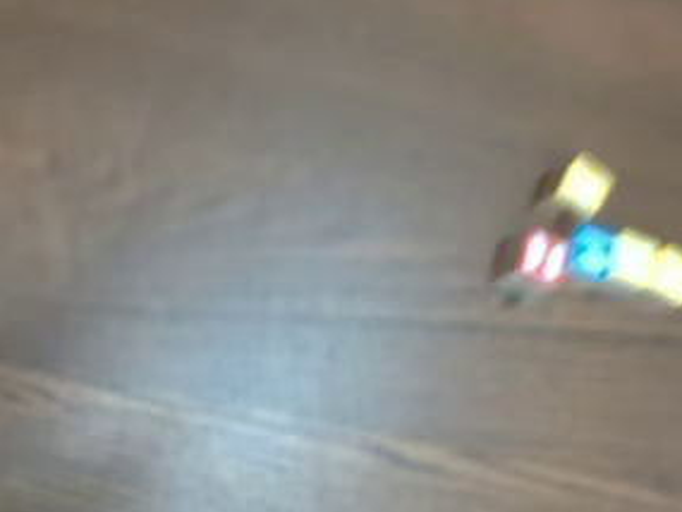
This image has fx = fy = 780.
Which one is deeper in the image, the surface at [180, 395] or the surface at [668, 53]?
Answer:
The surface at [668, 53]
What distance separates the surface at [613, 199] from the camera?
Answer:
21.4in
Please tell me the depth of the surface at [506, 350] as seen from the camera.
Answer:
19.5in
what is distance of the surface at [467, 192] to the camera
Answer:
20.1in
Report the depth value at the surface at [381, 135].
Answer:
19.7in
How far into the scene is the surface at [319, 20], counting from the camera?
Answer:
19.8in
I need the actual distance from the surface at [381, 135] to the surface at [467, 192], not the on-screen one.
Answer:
2.7in
